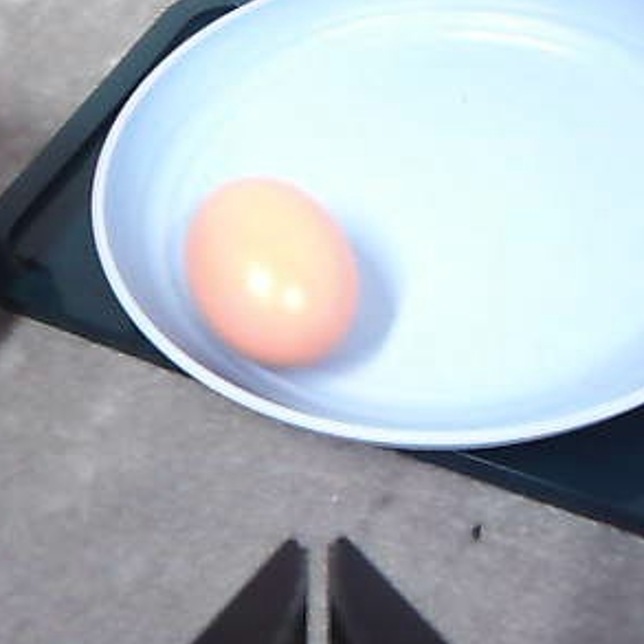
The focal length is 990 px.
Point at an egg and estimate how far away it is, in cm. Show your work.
Position in the image: (273, 267)
Endpoints: (203, 204), (341, 342)
Span in the image = √((341 − 203)² + (342 − 204)²) = 195 px
Real span ≈ 5.1 cm
Depth = focal length × real span / span in the image = 990 × 5.1 / 195 = 25.9 cm
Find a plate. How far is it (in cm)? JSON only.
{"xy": [561, 172], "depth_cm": 30.5}
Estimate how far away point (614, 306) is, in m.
0.272
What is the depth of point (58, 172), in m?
0.329
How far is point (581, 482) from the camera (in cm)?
24.3
